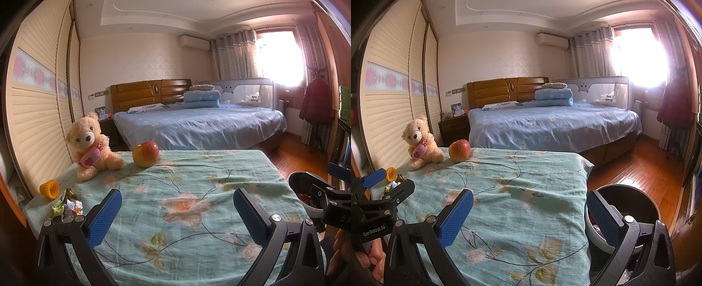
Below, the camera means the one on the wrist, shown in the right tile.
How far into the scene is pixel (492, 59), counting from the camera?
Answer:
86.4 in.
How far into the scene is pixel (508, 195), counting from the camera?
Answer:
11.7 in.
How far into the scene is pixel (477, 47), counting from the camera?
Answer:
77.6 in.
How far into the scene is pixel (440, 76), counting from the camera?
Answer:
73.2 in.
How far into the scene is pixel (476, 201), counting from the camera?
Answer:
10.9 in.
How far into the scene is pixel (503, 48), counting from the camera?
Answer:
86.3 in.
